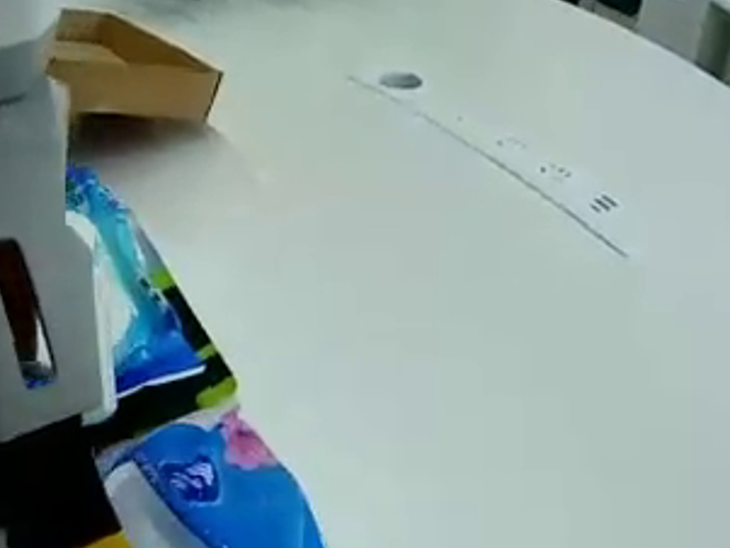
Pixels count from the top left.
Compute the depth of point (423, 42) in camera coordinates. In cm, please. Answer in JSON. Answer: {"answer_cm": 52.7}
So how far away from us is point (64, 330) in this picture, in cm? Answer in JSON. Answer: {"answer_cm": 7.4}
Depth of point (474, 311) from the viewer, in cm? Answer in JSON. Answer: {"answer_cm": 25.0}
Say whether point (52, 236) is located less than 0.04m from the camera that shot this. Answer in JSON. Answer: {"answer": false}
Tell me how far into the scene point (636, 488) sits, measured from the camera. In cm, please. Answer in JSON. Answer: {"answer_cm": 18.6}
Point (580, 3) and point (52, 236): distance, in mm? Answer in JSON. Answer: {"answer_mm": 4303}
